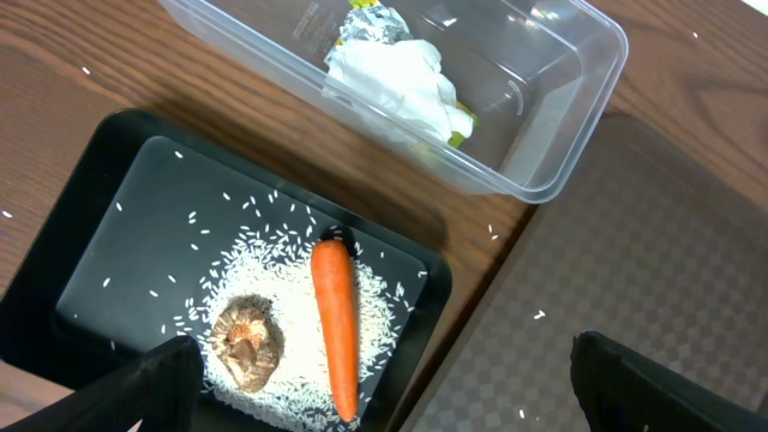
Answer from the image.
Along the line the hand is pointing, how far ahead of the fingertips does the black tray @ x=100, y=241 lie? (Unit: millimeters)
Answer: 185 millimeters.
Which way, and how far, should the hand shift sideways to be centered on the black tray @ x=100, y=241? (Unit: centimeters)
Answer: Left: 21.8 centimeters.
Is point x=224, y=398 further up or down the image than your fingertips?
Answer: Down.
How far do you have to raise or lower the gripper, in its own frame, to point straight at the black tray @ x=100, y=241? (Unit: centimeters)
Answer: Down: 7.5 centimeters.
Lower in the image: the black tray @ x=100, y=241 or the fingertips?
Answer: The fingertips.
